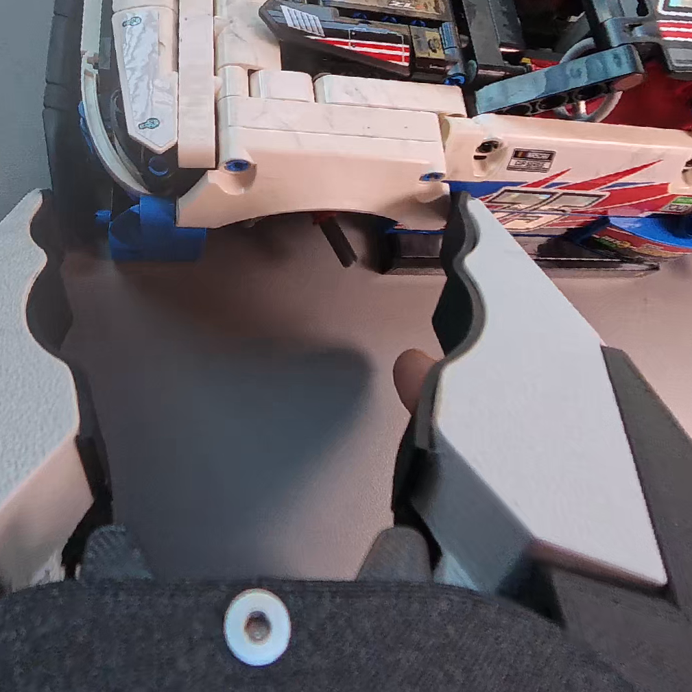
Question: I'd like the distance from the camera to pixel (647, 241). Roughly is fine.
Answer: 18 centimetres

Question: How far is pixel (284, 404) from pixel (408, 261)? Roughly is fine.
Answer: 6 centimetres

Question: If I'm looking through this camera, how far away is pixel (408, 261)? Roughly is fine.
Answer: 17 centimetres

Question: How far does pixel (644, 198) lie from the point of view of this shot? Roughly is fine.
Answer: 16 centimetres

